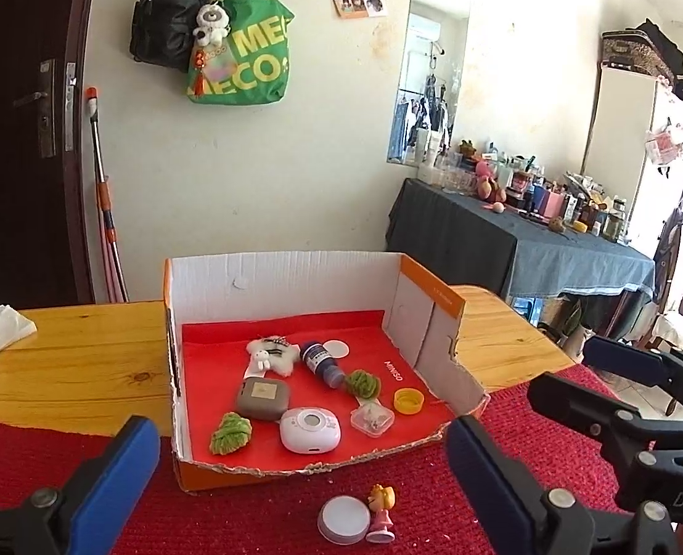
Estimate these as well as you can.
Hey, which is nearer the camera, the grey case at column 262, row 399 or the cardboard box at column 295, row 273?
The grey case
When you look at this picture and think about how far things are from the camera, which would you say is nearer, the wooden table at column 67, row 362 or the round white lid at column 344, row 519?
The round white lid
How far from the camera would you say pixel column 313, row 138 is, in mm?
1354 mm
distance from camera to the dark bottle at column 323, row 363, in mm?
389 mm
From where the camera stands, is the small figurine at column 381, row 513 or the yellow cap at column 409, row 400 closer?
The small figurine
how far away is the round white lid at column 344, row 519 from the grey case at column 262, row 399
Answer in mm.
135 mm
